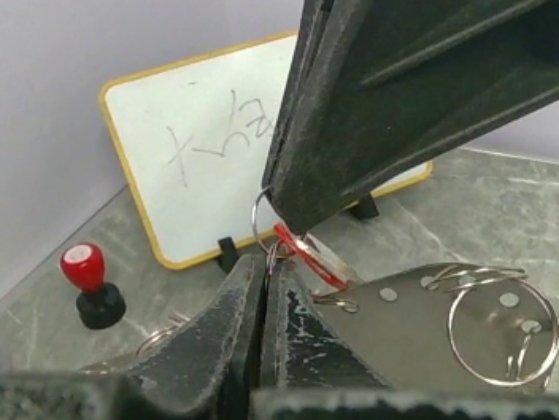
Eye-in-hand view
1. Between the spot at pixel column 326, row 180 and the spot at pixel column 210, row 148, how much farther out is the latter?
48.4 centimeters.
2. Tell me which of the spot at pixel column 99, row 56 and the spot at pixel column 431, row 64 is more distant from the lens.
The spot at pixel column 99, row 56.
3. Which one is more distant from the lens: the spot at pixel column 156, row 382 or the spot at pixel column 361, row 223?
The spot at pixel column 361, row 223.
4. Where along the depth axis is the spot at pixel column 415, row 182, counting from the camera?
63.9 centimeters.
5. Work out how far the spot at pixel column 326, row 180 is from the spot at pixel column 415, row 182.
51.4 centimeters.
